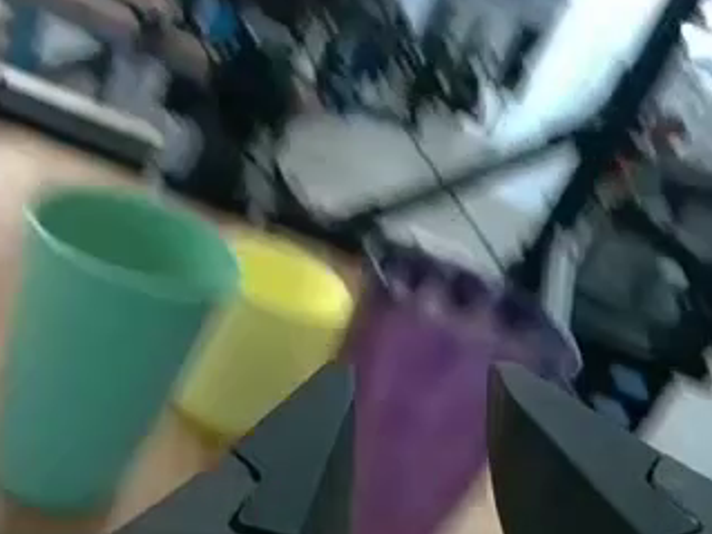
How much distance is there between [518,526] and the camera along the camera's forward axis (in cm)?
8.9

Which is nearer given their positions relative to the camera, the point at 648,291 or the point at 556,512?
the point at 556,512

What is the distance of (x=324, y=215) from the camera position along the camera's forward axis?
0.773 metres

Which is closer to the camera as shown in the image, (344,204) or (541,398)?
(541,398)

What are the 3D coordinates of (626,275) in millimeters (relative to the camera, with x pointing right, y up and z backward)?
(368, -12, -980)

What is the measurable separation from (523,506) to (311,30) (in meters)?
0.549

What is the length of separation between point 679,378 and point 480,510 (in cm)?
54.5

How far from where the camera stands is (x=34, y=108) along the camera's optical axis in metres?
0.727

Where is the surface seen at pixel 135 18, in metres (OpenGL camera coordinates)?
(-0.517, 0.580, -1.699)

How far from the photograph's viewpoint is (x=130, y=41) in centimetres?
170.2

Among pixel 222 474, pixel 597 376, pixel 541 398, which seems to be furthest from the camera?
pixel 597 376

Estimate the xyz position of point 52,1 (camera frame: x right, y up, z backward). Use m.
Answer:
(-0.688, 0.602, -1.643)

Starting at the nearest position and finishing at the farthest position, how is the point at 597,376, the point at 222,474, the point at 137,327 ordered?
the point at 222,474 < the point at 137,327 < the point at 597,376

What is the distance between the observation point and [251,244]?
42.2cm

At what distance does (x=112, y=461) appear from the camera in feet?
0.986

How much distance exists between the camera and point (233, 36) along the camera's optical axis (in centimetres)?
69.6

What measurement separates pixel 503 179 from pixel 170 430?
0.487 metres

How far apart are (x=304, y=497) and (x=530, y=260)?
778 mm

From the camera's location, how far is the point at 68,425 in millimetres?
281

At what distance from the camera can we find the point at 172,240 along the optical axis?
12.82 inches

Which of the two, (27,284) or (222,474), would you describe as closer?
(222,474)

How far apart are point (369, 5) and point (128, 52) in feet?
4.256

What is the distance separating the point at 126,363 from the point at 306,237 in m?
0.509
